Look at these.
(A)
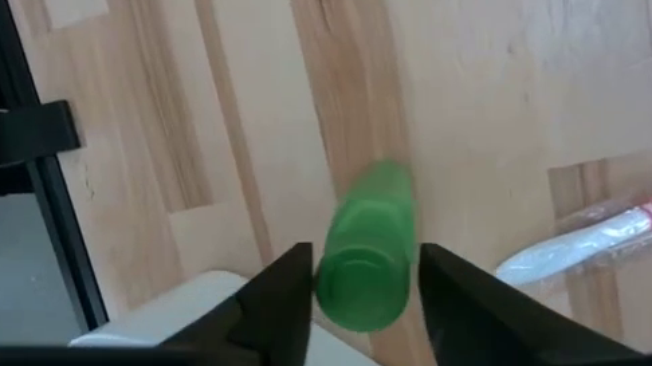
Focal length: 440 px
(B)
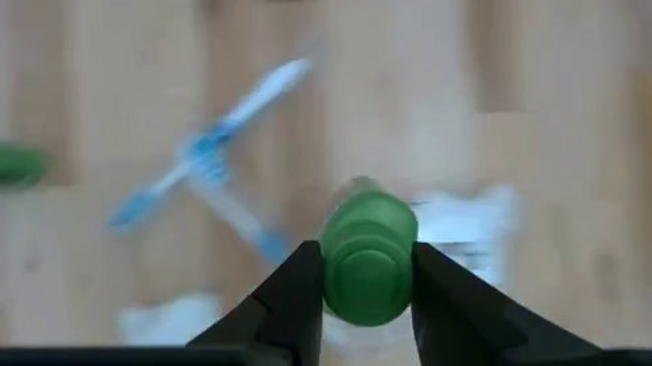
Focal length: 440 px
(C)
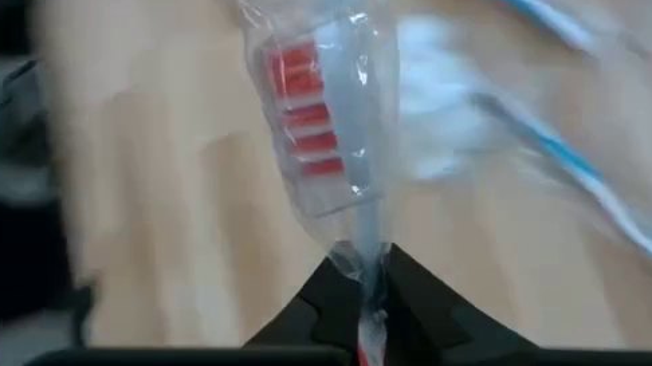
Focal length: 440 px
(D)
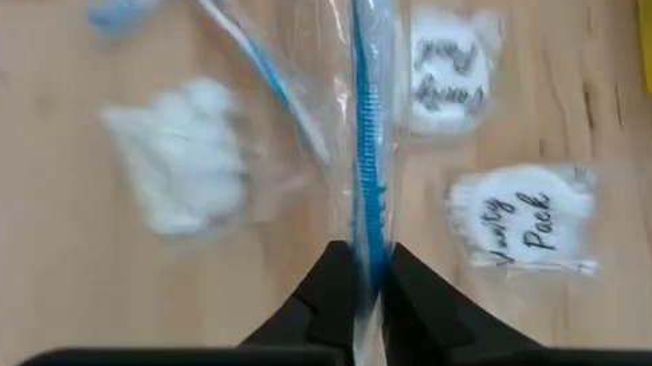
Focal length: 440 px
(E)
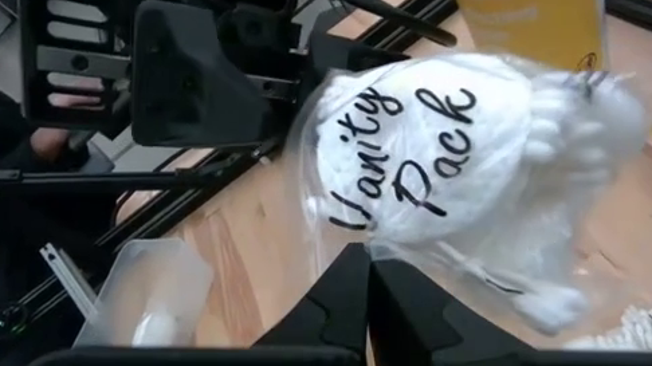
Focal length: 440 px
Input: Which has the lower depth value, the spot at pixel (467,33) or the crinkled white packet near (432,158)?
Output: crinkled white packet near (432,158)
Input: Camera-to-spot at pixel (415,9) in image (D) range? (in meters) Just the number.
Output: 0.285
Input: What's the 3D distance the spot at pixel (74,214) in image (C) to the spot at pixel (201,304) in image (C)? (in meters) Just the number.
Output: 0.149
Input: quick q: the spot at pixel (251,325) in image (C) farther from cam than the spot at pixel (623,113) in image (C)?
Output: Yes
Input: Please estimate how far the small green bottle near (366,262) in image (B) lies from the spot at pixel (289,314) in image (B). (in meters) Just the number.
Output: 0.029
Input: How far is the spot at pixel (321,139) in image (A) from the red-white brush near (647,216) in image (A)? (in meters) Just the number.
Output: 0.131
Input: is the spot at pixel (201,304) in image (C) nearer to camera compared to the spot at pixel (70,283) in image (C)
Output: Yes
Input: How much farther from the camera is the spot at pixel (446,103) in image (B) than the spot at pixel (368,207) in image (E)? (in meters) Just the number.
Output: 0.178
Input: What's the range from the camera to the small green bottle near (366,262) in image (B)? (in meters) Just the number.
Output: 0.093
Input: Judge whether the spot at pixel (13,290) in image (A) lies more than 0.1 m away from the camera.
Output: Yes
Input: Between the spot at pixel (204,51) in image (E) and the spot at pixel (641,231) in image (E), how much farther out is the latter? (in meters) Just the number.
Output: 0.176
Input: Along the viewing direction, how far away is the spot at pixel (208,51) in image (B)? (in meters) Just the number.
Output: 0.292
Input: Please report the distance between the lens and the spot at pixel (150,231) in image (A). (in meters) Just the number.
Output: 0.218
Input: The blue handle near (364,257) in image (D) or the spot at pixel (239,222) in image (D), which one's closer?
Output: blue handle near (364,257) in image (D)
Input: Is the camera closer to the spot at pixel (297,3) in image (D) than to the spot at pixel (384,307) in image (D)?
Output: No
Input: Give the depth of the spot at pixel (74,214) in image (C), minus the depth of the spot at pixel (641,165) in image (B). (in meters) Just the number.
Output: 0.078
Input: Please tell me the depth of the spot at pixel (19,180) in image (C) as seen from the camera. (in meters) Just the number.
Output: 0.370
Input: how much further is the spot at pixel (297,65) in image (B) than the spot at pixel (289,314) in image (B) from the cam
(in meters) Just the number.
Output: 0.219
